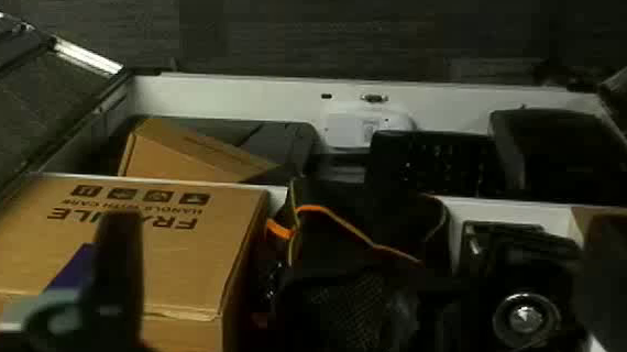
(1) Need the farther of the point at column 513, row 98 and the point at column 432, row 185 from the camera.
Solution: point at column 513, row 98
(2) From the point at column 459, row 299, how far is the point at column 432, row 185 (m)? Digits only.
Solution: 0.29
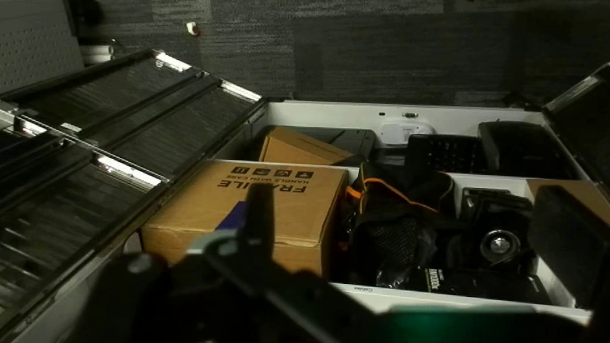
(3) Need the farther of the point at column 325, row 334 and the point at column 356, row 213 from the camera.
Solution: point at column 356, row 213
(4) From the point at column 93, row 254, how far is the point at column 171, row 249 (m)? Digits only.
Solution: 0.15
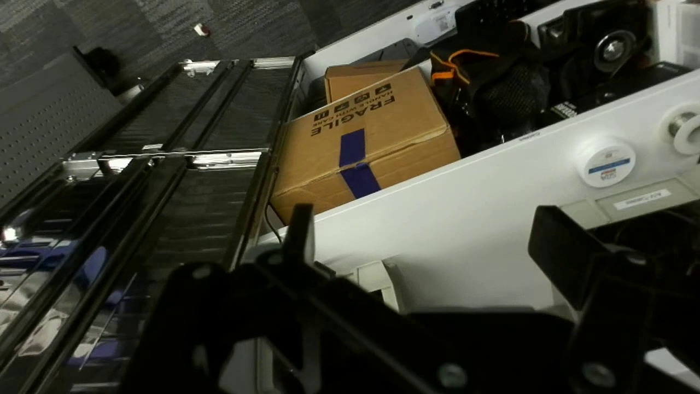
(5) Need the farther of the point at column 281, row 86 and the point at column 425, row 143 from the camera.
Solution: point at column 281, row 86
(6) From the point at column 425, row 143, how far is the point at column 179, row 73 (m)? Digits only.
Solution: 0.97
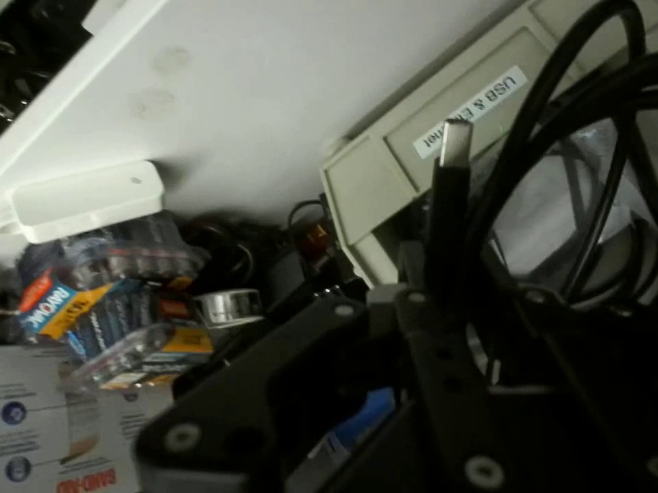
(7) Need the farther of the point at column 618, row 294 and the point at column 424, row 251 from the camera.
Solution: point at column 618, row 294
(8) From the point at column 110, row 361, how far is the point at column 29, row 384 (m)? Digits only.
Solution: 0.07
